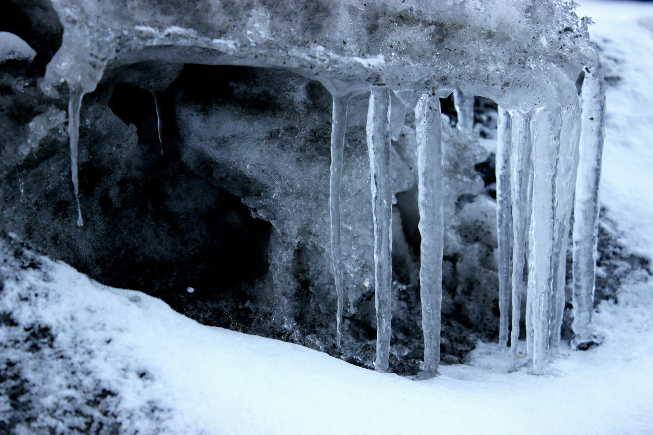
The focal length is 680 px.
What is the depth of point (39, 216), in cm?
65.3
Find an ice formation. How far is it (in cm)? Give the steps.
Pixel: (158, 121)
Edges: (154, 90), (162, 155)
Apparent size = √((162 − 154)² + (155 − 90)²) = 65 px
True size ≈ 7.1 cm
Distance = focal length × true size ÷ apparent size = 680 × 7.1 ÷ 65 = 74.3 cm
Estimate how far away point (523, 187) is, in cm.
73.4
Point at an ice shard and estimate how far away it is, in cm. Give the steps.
Pixel: (587, 208)
Edges: (581, 347), (597, 63)
Apparent size = √((597 − 581)² + (347 − 63)²) = 284 px
True size ≈ 32.8 cm
Distance = focal length × true size ÷ apparent size = 680 × 32.8 ÷ 284 = 78.5 cm
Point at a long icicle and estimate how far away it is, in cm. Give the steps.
Pixel: (381, 216)
Edges: (378, 87), (382, 371)
Apparent size = √((382 − 378)² + (371 − 87)²) = 284 px
True size ≈ 28.6 cm
Distance = focal length × true size ÷ apparent size = 680 × 28.6 ÷ 284 = 68.5 cm
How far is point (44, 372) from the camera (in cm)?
57.5
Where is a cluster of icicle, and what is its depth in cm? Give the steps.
Pixel: (514, 209)
Edges: (71, 119), (593, 237)
Apparent size = √((593 − 71)² + (237 − 119)²) = 535 px
True size ≈ 56.7 cm
Distance = focal length × true size ÷ apparent size = 680 × 56.7 ÷ 535 = 72.1 cm
